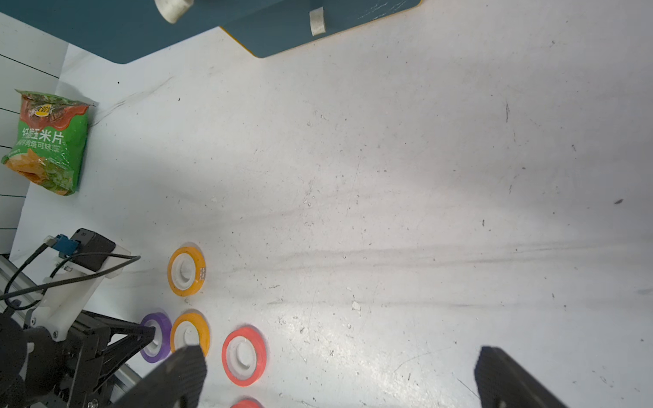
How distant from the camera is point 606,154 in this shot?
0.20 metres

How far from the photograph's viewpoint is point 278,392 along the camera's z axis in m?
0.29

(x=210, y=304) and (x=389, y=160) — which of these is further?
(x=210, y=304)

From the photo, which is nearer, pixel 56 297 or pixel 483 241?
pixel 483 241

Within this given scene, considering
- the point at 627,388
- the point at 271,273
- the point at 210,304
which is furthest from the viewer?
the point at 210,304

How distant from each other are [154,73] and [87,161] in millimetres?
178

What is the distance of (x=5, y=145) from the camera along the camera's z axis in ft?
1.79

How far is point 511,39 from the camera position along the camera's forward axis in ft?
0.76

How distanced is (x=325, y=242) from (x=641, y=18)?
0.29 metres

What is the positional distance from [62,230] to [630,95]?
2.328ft

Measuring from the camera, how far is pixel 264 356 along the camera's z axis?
0.988ft

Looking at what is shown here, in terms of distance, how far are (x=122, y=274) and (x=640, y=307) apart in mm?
536

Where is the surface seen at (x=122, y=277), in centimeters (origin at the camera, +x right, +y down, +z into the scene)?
(-27.6, 9.3, 41.1)

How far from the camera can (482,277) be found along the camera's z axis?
0.23 m

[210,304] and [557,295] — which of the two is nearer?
[557,295]

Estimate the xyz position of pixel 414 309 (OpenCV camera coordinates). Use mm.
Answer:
(76, 83, 244)

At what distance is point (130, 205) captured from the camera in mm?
419

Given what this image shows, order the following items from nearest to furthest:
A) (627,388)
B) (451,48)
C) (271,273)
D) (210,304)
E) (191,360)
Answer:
(191,360) < (627,388) < (451,48) < (271,273) < (210,304)

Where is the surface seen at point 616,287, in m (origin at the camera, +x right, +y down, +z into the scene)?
(0.199, 0.053, 0.189)

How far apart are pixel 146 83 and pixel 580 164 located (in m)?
0.53

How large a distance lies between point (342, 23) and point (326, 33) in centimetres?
2.3

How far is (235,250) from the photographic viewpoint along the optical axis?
332mm

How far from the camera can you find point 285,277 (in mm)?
302
